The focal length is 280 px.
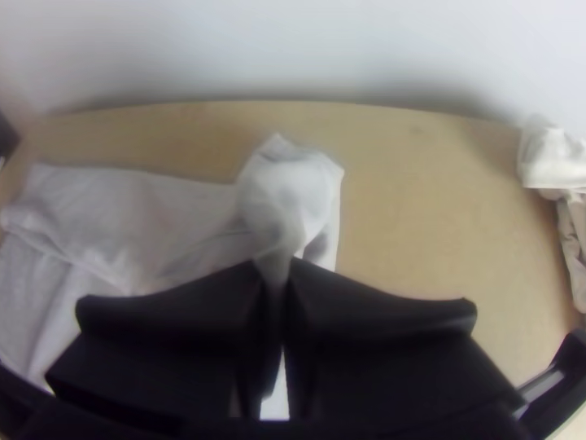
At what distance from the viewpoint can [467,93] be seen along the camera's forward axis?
0.368m

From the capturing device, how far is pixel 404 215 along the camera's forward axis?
0.237 metres

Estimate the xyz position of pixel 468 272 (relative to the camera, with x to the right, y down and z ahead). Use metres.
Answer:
(0.148, 0.048, 0.200)

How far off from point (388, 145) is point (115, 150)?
37.2 cm

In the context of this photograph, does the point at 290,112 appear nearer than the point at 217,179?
No

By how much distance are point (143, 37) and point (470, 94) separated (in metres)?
0.603

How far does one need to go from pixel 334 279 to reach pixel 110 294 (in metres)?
0.247

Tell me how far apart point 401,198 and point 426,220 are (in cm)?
3.1

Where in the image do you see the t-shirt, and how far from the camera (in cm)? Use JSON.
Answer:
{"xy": [124, 220], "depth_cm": 25.8}

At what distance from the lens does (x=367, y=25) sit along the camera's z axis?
0.321 m

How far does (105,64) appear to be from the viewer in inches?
17.73

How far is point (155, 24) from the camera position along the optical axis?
361mm

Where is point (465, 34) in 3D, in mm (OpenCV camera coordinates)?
(259, -258, 282)

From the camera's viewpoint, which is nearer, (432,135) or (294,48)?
(432,135)

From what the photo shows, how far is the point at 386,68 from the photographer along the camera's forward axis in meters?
0.378

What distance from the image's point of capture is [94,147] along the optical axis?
0.361m

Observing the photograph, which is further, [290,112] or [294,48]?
[294,48]

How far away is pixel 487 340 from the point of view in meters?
0.169
